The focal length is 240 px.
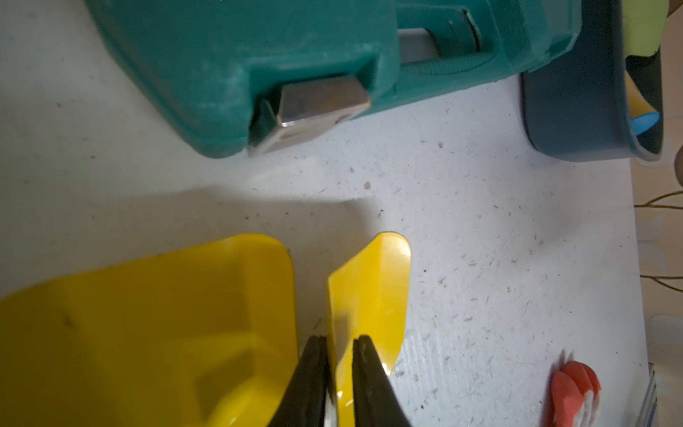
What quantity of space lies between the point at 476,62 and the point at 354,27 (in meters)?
0.094

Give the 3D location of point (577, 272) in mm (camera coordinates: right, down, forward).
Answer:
(288, 68, 288)

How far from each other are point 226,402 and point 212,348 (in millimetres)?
22

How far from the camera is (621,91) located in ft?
0.554

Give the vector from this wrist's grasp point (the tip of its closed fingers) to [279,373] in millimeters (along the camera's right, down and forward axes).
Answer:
(-26, 12, 3)

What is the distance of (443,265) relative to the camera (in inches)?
6.34

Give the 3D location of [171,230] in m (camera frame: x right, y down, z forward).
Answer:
(-0.061, 0.006, 0.085)

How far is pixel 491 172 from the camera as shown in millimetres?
194

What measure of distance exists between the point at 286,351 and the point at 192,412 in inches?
1.39

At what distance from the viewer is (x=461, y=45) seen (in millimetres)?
139

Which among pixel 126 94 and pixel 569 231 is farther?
pixel 569 231

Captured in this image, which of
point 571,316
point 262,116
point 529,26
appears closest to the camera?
point 262,116

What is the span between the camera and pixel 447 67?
0.366 feet

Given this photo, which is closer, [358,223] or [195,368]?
[195,368]

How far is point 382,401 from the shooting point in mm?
61

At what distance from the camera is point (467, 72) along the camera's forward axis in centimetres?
11.9

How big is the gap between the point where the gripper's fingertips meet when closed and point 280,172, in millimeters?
73

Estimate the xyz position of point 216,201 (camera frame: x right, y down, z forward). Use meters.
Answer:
(-0.048, -0.004, 0.093)

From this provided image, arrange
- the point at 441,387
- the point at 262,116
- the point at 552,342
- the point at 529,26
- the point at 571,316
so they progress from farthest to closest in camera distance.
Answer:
the point at 571,316 → the point at 552,342 → the point at 441,387 → the point at 529,26 → the point at 262,116

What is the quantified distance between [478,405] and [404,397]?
0.273 feet

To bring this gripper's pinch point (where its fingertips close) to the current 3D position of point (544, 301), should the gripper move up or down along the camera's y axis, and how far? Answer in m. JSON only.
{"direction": "down", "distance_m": 0.033}

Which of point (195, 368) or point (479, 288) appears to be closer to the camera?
point (195, 368)

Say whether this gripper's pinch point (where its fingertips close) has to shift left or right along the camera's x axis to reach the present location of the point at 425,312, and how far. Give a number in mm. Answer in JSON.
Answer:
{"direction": "right", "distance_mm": 55}

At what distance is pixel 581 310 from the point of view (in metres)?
0.292

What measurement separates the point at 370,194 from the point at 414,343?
0.300ft

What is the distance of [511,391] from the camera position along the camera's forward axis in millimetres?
203

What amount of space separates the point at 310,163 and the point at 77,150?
0.255 feet
